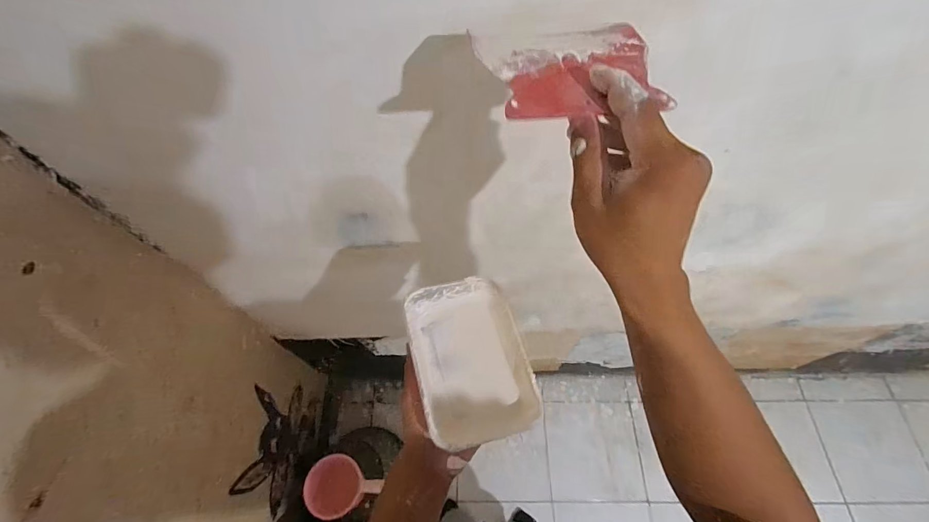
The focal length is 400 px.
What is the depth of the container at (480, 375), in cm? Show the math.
Opposite edges: (452, 282), (490, 441)
True size ≈ 17.7 cm
Apparent size = √((490 - 452)² + (441 - 282)²) = 163 px
Depth = focal length · true size / apparent size = 400 · 17.7 / 163 = 43.4 cm
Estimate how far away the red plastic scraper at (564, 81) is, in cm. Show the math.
Opposite edges: (472, 36), (676, 105)
True size ≈ 14.5 cm
Apparent size = √((676 - 472)² + (105 - 36)²) = 215 px
Depth = focal length · true size / apparent size = 400 · 14.5 / 215 = 27.0 cm
